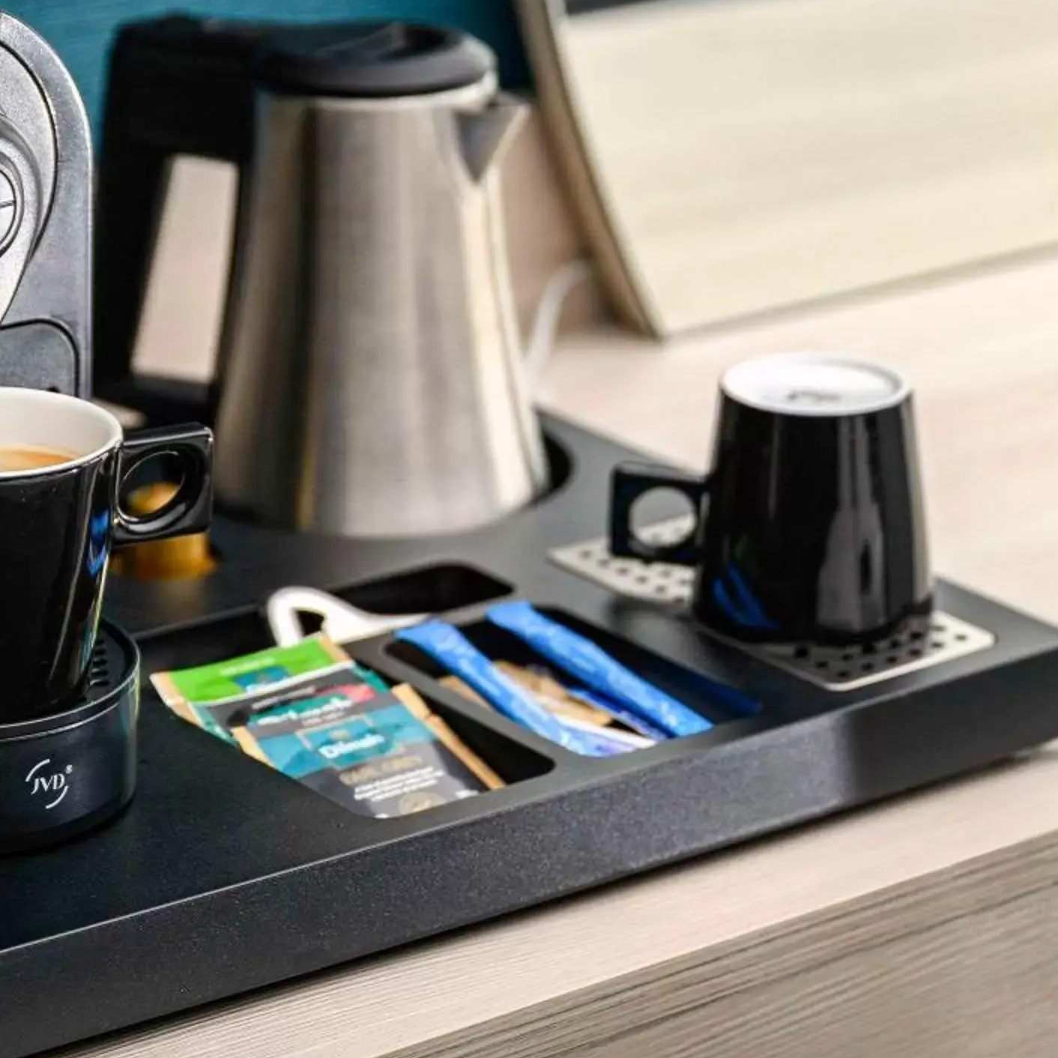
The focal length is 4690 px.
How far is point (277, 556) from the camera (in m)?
1.539
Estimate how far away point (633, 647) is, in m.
1.470
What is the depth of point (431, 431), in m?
1.560
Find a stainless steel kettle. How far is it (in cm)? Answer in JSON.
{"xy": [356, 275], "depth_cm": 154.5}
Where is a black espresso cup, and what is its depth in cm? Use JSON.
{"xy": [3, 538], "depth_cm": 128.5}
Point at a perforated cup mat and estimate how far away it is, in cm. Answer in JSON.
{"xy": [781, 653], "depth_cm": 145.9}
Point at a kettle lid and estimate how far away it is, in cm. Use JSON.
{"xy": [369, 59], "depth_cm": 154.1}
